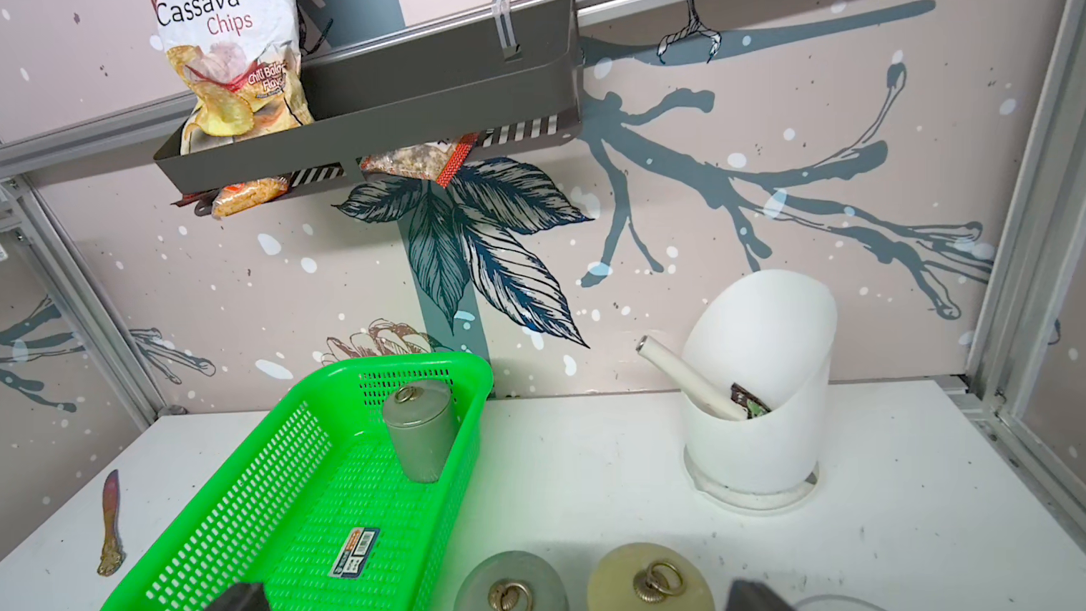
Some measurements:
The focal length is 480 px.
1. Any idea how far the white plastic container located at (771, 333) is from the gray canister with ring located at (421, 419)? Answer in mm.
352 millimetres
